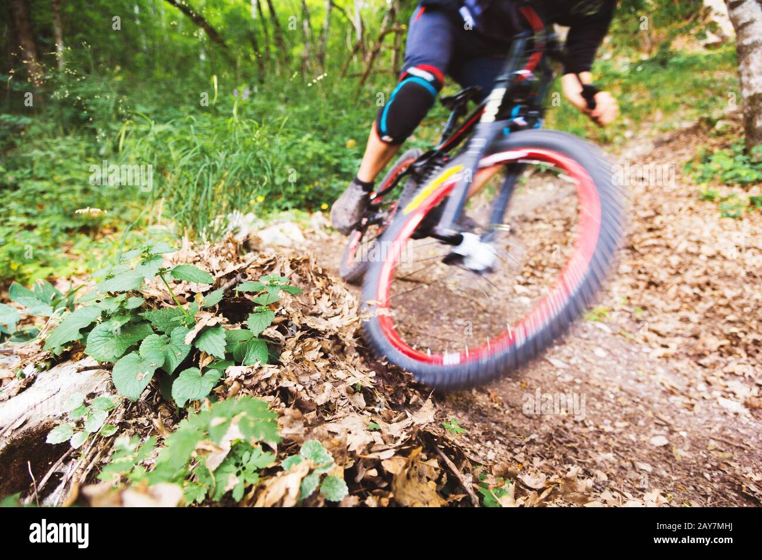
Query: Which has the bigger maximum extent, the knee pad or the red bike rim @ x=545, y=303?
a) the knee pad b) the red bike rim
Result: b
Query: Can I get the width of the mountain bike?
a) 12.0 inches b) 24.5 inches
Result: b
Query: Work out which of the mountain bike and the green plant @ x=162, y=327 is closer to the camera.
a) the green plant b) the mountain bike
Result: a
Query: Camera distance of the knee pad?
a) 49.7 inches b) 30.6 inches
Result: a
